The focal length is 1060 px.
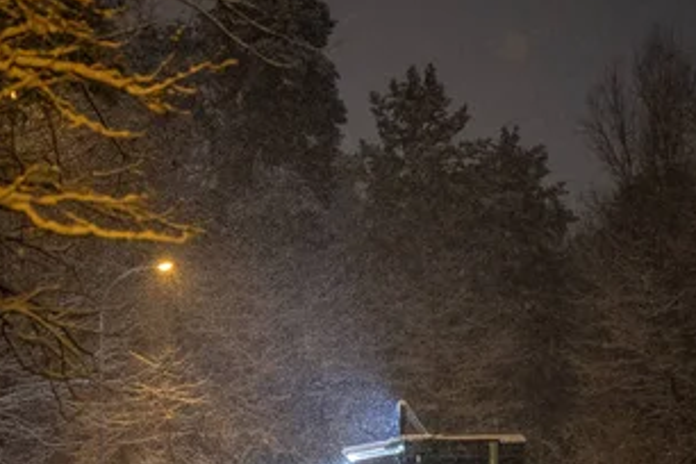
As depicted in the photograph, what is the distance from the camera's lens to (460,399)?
42.1 meters

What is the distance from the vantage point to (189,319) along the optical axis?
37.2 meters

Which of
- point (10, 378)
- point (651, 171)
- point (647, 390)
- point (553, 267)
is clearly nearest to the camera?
point (10, 378)

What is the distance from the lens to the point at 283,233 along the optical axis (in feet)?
142

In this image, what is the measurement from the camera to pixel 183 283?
37.5 meters

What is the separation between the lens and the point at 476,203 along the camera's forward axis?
54.3 metres

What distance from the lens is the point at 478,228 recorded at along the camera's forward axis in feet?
173

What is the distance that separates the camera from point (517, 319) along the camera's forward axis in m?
49.0

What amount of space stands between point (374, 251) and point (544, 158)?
50.6ft

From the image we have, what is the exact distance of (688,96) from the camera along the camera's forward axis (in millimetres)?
41499

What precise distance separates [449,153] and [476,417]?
19.2 m

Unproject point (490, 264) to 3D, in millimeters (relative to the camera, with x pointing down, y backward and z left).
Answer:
(1623, -51433, -6882)

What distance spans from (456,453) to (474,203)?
34.4 metres

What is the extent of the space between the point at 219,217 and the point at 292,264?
3.50 metres

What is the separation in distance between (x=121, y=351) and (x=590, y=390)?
53.2 feet

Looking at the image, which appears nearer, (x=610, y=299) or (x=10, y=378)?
(x=10, y=378)

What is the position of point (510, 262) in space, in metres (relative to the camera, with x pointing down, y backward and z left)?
(1.53, -51.88, -7.94)

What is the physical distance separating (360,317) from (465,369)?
470 cm

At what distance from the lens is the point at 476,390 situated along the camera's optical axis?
42.7m

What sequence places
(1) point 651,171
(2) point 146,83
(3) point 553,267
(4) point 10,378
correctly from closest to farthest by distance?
(2) point 146,83, (4) point 10,378, (1) point 651,171, (3) point 553,267

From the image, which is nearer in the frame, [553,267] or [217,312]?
[217,312]

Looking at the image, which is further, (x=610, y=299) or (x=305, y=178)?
(x=305, y=178)

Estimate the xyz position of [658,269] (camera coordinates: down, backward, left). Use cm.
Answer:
(127, -3541, -1031)
